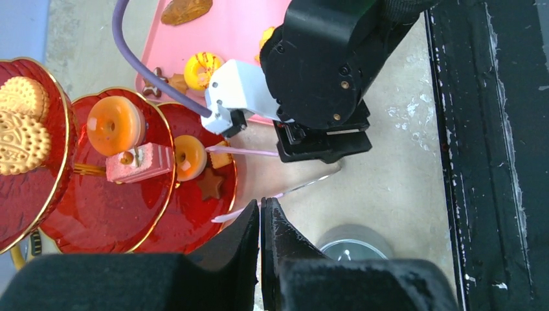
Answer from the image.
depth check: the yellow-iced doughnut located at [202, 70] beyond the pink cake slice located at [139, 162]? Yes.
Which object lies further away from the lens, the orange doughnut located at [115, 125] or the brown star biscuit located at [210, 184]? The brown star biscuit.
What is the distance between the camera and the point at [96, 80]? 0.519 m.
